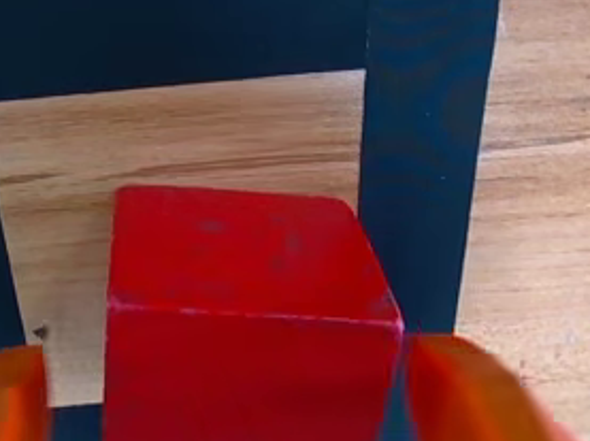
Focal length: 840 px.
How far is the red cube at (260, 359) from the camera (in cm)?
11.0
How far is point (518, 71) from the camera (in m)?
0.133
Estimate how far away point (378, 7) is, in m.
0.127
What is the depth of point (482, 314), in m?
0.158
